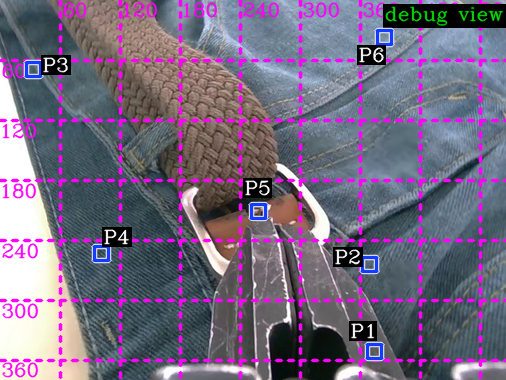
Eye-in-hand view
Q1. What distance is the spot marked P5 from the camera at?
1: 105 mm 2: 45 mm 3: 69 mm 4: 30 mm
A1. 1

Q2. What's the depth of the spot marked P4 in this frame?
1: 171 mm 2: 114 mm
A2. 2

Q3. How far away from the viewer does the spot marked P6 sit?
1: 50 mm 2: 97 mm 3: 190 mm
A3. 3

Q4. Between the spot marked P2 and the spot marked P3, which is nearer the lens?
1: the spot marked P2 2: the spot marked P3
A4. 1

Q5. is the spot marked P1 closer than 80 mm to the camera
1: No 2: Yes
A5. 2

